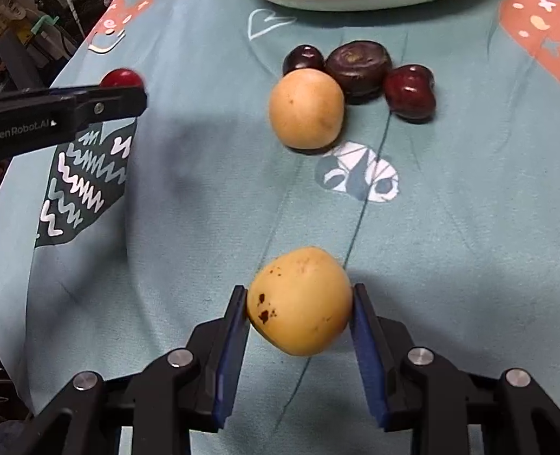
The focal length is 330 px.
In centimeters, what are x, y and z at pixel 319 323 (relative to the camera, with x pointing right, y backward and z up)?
(1.2, -9.6, -2.9)

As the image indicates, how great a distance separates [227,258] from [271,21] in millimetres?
200

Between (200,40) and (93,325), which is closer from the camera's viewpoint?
(93,325)

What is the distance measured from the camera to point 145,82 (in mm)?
282

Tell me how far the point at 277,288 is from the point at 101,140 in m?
0.26

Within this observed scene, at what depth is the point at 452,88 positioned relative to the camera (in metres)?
0.16

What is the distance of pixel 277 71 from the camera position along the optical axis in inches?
8.48

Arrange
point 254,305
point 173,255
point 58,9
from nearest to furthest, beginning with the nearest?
point 254,305
point 173,255
point 58,9

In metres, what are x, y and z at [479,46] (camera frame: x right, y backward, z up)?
(0.127, -0.163, 0.116)

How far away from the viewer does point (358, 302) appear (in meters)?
0.10

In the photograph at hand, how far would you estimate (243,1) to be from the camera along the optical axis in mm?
272

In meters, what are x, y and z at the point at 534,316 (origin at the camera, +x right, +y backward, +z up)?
(0.111, -0.111, -0.041)

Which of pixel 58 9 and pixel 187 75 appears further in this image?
pixel 58 9

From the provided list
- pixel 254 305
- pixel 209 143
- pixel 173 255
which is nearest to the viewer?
pixel 254 305

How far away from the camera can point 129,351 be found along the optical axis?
18.1 centimetres

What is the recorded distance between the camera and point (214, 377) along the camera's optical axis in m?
0.07

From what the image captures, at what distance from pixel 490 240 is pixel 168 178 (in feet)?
0.65

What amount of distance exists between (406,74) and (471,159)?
57mm

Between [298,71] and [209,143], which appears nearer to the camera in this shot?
[298,71]

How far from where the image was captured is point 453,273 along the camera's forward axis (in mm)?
134

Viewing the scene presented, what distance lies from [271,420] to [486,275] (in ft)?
0.39

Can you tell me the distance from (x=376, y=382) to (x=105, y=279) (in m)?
0.20

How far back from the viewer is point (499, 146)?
143 millimetres
